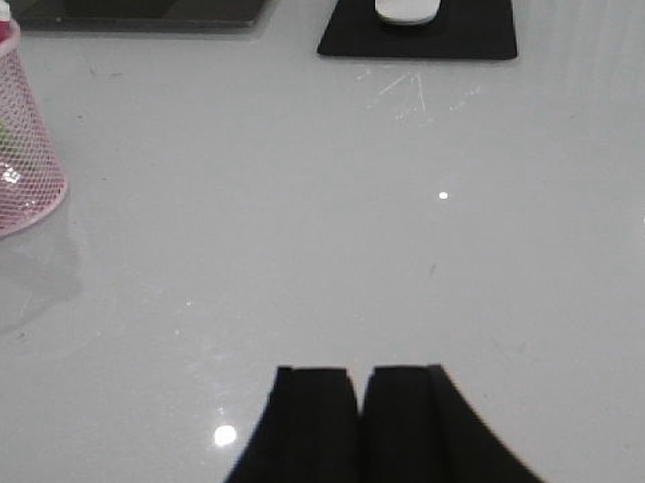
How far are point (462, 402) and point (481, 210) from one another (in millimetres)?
289

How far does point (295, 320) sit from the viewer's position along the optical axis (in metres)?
0.315

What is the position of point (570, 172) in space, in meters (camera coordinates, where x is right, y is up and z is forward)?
(0.152, 0.042, 0.397)

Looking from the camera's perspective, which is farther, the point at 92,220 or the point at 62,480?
the point at 92,220

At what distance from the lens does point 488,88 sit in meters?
0.488

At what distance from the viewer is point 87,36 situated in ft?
1.973

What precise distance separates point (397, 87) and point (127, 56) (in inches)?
9.20

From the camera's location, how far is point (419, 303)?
0.319m

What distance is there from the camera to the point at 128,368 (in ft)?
0.981

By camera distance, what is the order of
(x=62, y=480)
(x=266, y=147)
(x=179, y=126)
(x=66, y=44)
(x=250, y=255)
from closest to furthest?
(x=62, y=480), (x=250, y=255), (x=266, y=147), (x=179, y=126), (x=66, y=44)

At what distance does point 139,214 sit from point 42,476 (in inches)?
6.56

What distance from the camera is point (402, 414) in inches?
3.81

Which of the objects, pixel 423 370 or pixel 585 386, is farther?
pixel 585 386

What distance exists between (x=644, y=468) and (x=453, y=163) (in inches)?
8.58

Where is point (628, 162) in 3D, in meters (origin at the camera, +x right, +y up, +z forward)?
(0.190, 0.049, 0.403)

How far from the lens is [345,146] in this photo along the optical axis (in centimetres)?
43.6

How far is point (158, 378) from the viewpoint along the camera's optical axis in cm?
29.4

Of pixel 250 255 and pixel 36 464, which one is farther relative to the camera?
pixel 250 255

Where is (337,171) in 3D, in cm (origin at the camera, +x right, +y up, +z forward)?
(0.9, 4.4, 41.2)

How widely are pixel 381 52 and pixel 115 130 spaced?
0.727 feet

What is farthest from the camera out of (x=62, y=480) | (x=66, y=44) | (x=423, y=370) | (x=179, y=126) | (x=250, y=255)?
(x=66, y=44)

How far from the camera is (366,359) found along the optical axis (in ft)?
0.965

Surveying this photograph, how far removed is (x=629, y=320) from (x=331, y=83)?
29.4 centimetres
